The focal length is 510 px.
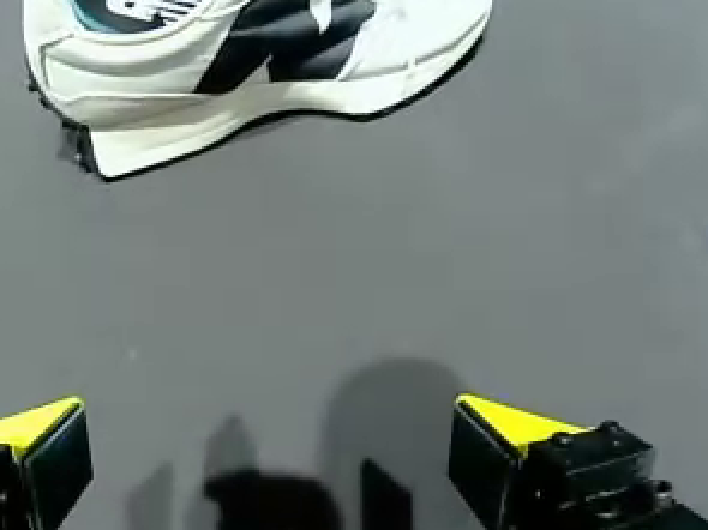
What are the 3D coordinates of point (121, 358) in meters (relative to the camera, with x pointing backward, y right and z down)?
(-0.227, -0.111, 0.047)

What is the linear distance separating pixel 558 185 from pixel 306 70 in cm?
15.9

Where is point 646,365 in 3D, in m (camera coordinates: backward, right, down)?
(-0.242, 0.162, 0.057)

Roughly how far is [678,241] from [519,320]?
130 millimetres

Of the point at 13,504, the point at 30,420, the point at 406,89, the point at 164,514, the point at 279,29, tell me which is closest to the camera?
the point at 13,504

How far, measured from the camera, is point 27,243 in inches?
9.67

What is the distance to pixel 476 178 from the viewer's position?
280 millimetres

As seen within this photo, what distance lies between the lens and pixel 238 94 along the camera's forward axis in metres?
0.256

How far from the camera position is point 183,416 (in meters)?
0.219

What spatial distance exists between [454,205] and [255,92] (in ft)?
0.406

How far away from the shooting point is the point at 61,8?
177 millimetres

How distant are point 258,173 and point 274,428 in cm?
13.6

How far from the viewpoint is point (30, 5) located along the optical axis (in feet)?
0.574

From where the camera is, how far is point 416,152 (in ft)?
0.934

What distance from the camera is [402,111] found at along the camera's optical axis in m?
0.296

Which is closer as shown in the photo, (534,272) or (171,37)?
(171,37)

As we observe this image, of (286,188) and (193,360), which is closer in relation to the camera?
(193,360)

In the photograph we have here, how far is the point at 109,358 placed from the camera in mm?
226

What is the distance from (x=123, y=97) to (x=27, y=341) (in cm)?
13.8

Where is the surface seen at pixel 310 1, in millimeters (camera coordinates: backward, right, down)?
(-227, -18, -130)

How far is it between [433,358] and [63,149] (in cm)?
24.7

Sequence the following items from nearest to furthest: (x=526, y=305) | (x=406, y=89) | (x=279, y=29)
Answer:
(x=279, y=29) < (x=526, y=305) < (x=406, y=89)
